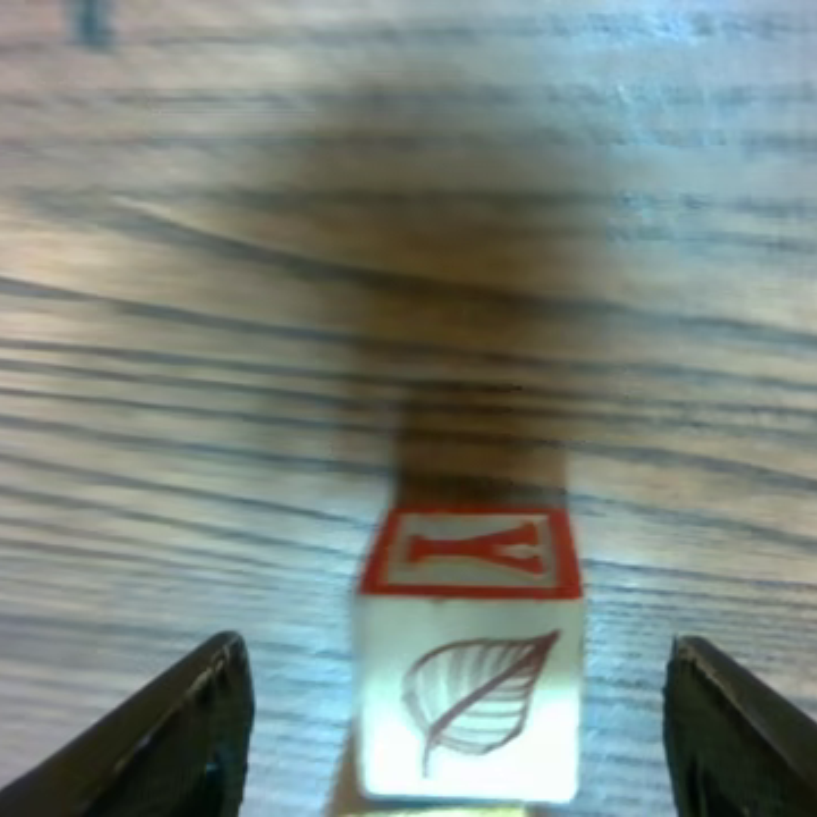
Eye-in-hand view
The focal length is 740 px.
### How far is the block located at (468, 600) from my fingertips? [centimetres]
1.1 cm

